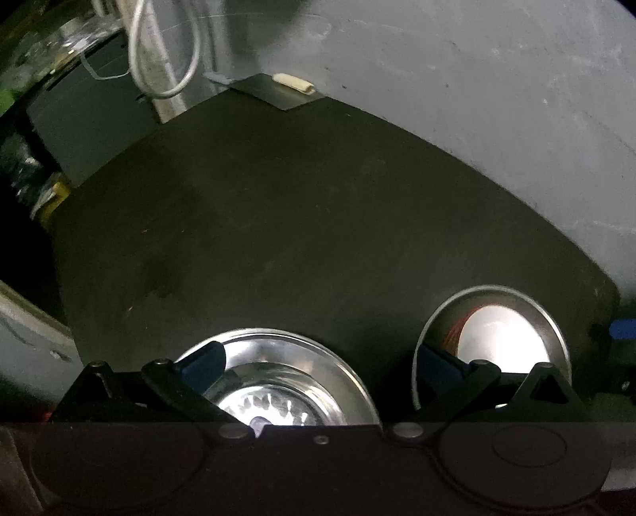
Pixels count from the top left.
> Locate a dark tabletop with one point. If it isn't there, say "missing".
(298, 222)
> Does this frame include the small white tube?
yes
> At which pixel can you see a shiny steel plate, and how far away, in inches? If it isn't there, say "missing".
(278, 381), 7.8 inches
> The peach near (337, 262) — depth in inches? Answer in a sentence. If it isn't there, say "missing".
missing
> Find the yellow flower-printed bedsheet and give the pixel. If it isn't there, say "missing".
missing
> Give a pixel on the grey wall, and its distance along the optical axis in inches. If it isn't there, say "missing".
(476, 99), 10.1 inches
